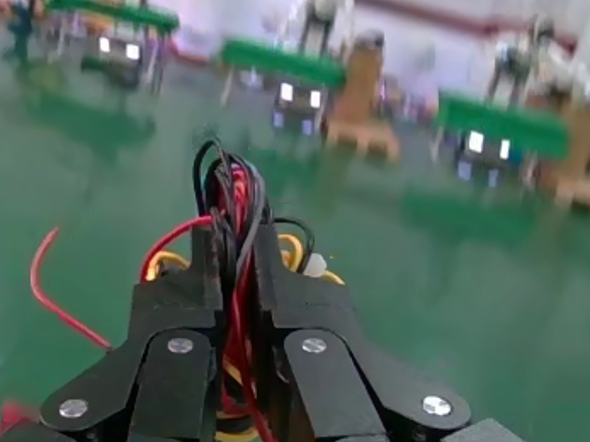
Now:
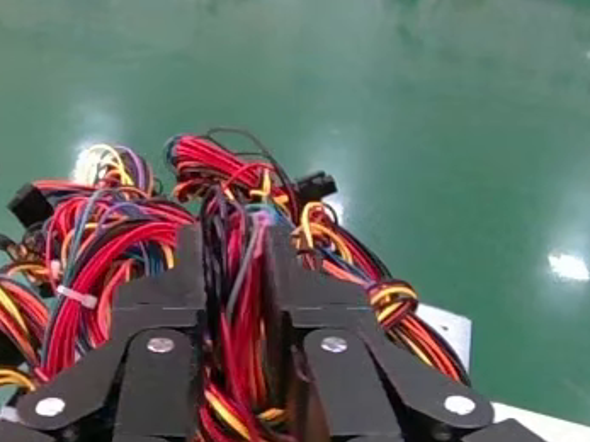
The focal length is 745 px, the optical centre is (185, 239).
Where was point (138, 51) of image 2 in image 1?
[9, 229]
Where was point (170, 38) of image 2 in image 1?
[42, 219]
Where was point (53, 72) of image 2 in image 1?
out of view
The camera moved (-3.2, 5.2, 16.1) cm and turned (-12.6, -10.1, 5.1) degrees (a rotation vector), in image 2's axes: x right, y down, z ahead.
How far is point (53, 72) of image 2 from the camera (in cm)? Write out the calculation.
Same point in image 1: out of view, so can't triangulate
Estimated depth ≈ 260.7 cm
